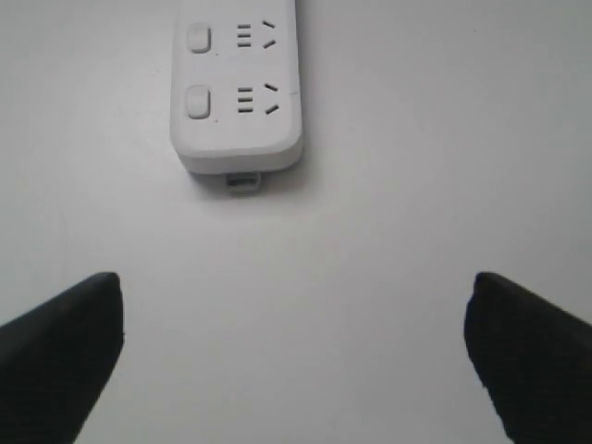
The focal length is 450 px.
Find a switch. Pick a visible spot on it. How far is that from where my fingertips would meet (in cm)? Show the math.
Where the fingertips would meet: at (300, 322), depth ≈ 12.0 cm
Switch: at (198, 94), depth ≈ 24.4 cm
Ahead = object depth - fingertip depth = 24.4 - 12.0 = 12.4 cm
Right of the fingertips ≈ -5.3 cm
Down from the fingertips ≈ -8.9 cm
Distance = √(ahead² + right² + down²) = √(12.4² + (-5.3)² + (-8.9)²) = 16.2 cm
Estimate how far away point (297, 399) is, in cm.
22.2
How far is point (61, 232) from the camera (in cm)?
25.3
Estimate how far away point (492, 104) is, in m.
0.272
